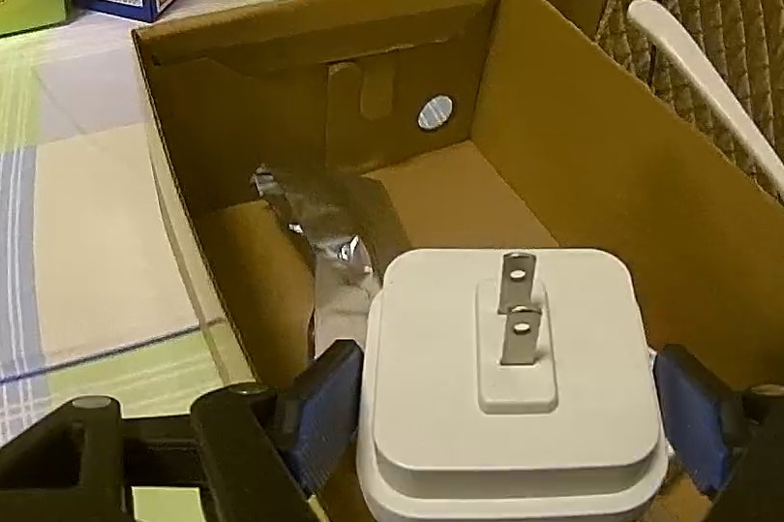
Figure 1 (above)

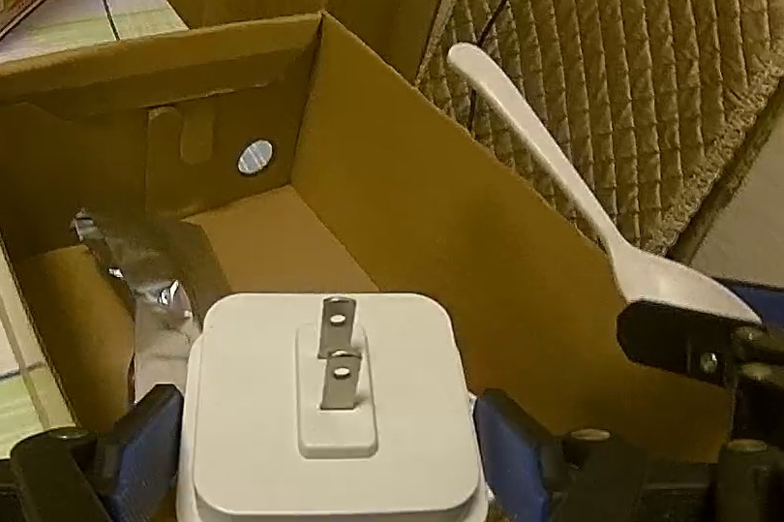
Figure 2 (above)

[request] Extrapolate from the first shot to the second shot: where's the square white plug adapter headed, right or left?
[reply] left
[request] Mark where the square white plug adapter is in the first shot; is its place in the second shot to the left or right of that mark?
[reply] left
